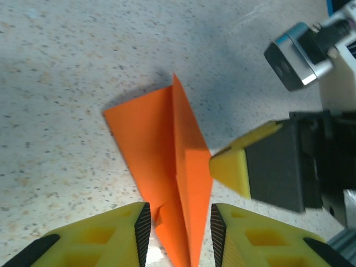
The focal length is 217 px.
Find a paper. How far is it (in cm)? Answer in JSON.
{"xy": [167, 151], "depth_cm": 21.0}
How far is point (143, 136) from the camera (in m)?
0.196
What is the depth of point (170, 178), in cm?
20.7
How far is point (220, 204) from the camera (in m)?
0.085
